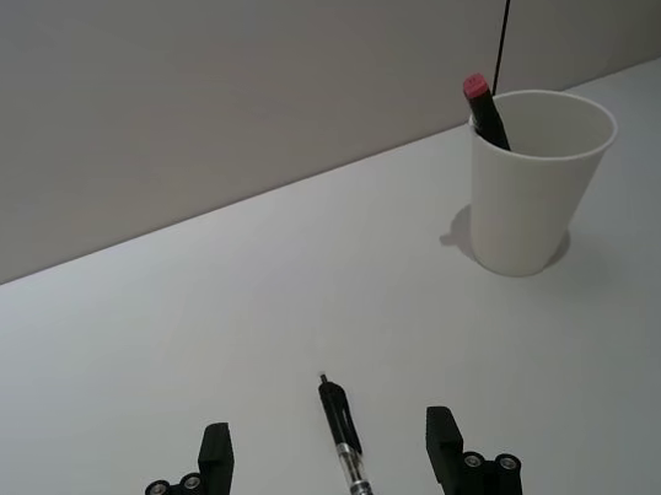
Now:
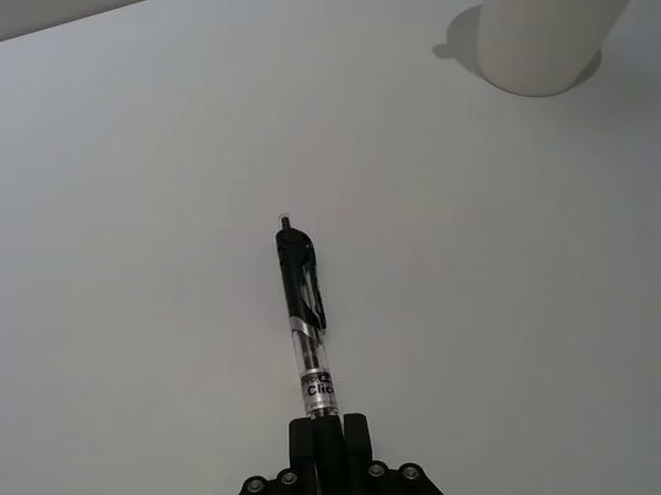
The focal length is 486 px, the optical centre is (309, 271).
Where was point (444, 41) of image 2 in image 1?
[448, 232]
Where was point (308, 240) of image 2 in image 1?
[341, 389]
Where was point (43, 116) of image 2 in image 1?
[166, 298]
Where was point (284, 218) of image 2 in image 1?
[322, 375]
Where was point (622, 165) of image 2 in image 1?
[583, 331]
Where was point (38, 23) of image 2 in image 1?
[163, 229]
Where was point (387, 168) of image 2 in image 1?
[402, 336]
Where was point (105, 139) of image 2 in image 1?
[206, 315]
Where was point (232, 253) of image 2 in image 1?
[290, 401]
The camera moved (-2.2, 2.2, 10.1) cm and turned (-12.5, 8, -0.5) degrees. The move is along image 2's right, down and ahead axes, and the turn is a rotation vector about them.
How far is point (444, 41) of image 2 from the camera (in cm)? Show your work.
Match in image 1: (448, 232)
Lens distortion: small
Corrected for the turn = (448, 232) rotated by (12.5, -8, 0.5) degrees = (382, 125)
Parallax in y = 125 - 41 = 84 px
Pixels from centre = 125 - 271 = -146 px
Depth = (focal length × move down - pixels from centre × move ahead) / parallax = (486 × 2.2 - (-146) × 10.1) / 84 = (1069.2 - (-1474.6)) / 84 = 2543.8 / 84 = 30.3 cm
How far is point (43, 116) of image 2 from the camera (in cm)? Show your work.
Match in image 1: (166, 298)
Lens distortion: small
Corrected for the turn = (166, 298) rotated by (12.5, -8, 0.5) degrees = (86, 188)
Parallax in y = 188 - 116 = 72 px
Pixels from centre = 188 - 271 = -83 px
Depth = (focal length × move down - pixels from centre × move ahead) / parallax = (486 × 2.2 - (-83) × 10.1) / 72 = (1069.2 - (-838.3)) / 72 = 1907.5 / 72 = 26.5 cm
